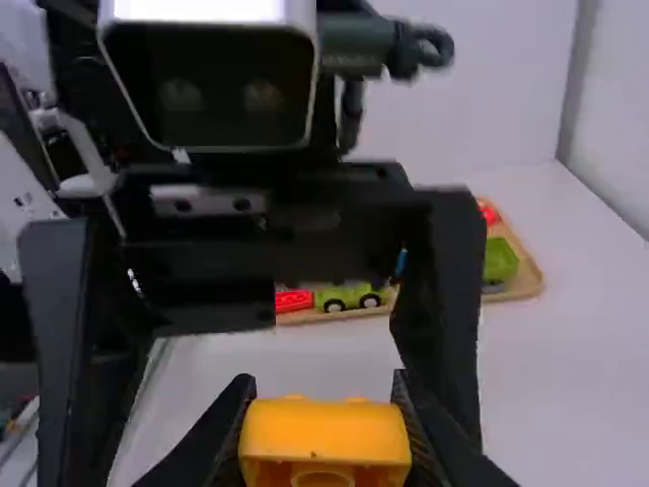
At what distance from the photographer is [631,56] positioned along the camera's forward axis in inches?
23.40

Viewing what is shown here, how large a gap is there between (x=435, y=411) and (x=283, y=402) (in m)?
0.029

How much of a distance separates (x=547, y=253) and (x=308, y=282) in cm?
53.1

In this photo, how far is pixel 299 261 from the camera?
0.473 feet

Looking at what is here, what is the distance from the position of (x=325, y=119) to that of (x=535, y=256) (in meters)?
0.552

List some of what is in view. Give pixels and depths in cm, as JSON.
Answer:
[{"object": "block", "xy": [321, 433], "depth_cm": 7.3}]

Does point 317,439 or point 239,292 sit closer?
point 317,439

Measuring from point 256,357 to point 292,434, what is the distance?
448mm

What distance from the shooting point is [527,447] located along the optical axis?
14.10 inches

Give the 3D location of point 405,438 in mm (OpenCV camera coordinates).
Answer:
(15, 36, 74)

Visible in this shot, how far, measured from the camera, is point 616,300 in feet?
1.577

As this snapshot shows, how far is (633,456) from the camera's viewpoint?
0.339 meters

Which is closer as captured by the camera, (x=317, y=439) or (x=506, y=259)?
(x=317, y=439)

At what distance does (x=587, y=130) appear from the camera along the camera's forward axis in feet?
2.385

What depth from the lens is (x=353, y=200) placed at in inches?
4.98

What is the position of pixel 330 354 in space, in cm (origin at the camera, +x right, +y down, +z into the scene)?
(0.5, 13.0, 48.6)

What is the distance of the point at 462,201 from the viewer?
12.9cm

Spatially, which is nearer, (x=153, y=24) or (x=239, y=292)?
(x=153, y=24)
